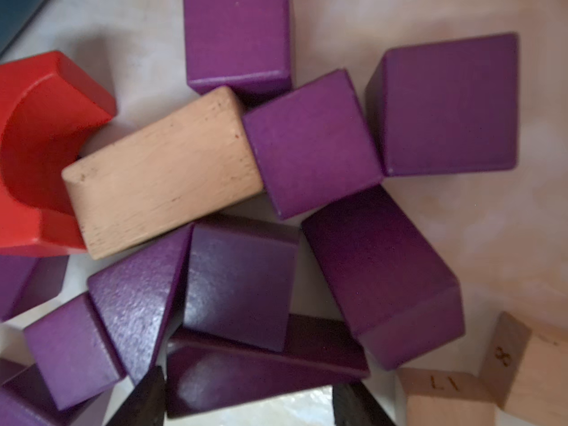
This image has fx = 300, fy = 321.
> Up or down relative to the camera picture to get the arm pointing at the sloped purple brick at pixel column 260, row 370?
up
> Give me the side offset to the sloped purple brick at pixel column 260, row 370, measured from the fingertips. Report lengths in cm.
right 0.4 cm
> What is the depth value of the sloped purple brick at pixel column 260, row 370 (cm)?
8.5 cm
